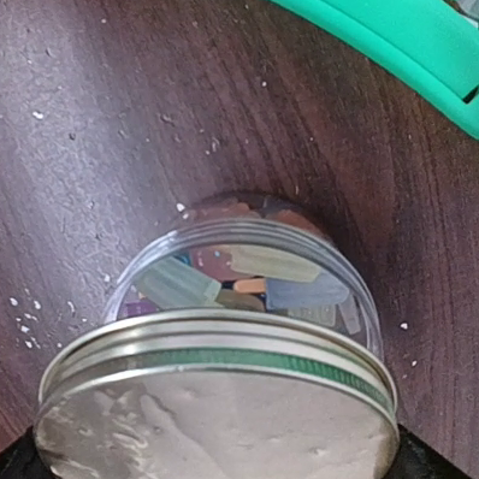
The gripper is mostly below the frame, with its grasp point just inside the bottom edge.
Quick one: fingertip distance to the round tan metal lid at 216,426? [centimetres] No need to be exact. Reply in plain English. Measured from the fingertips, the round tan metal lid at 216,426 is 3 cm away.
